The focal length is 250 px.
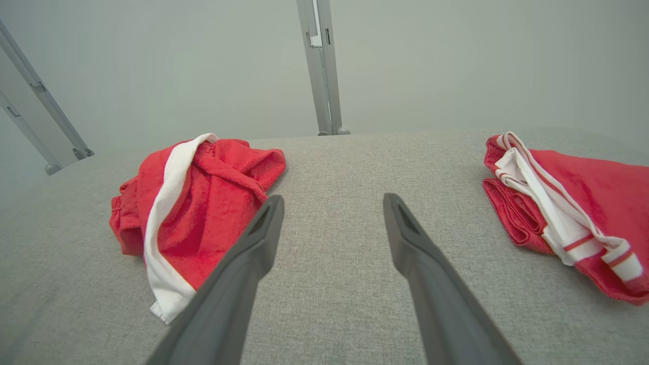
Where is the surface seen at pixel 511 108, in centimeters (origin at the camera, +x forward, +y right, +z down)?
(57.8, 44.0, -17.3)

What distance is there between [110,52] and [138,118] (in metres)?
0.192

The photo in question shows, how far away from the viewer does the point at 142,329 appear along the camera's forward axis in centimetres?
18.6

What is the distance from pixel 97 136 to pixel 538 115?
4.293 feet

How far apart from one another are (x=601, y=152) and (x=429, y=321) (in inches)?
15.76

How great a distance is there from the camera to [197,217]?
22.7cm

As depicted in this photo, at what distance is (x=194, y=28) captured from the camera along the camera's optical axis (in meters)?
0.612

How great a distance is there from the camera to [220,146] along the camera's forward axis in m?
0.270

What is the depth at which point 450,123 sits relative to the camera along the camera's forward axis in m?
0.626

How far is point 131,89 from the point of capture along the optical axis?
0.724 meters

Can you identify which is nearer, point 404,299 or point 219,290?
point 219,290

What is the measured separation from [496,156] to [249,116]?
62.5 centimetres

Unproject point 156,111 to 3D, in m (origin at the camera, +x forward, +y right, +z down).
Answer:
(0.752, -0.509, -0.215)

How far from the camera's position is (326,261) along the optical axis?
21.0 cm

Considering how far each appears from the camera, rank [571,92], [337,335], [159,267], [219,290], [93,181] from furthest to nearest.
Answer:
[571,92]
[93,181]
[159,267]
[337,335]
[219,290]

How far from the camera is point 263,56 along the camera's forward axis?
2.046 ft

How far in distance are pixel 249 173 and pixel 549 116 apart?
0.694 metres

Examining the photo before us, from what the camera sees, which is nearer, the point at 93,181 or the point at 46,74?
the point at 93,181

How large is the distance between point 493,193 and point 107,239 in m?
0.415

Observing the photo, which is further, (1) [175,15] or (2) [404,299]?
(1) [175,15]

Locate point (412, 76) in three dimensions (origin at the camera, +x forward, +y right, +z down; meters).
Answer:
(0.587, 0.209, -0.248)

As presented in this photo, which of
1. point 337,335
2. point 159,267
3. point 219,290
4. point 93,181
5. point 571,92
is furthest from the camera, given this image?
point 571,92

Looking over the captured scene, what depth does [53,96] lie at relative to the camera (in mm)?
769
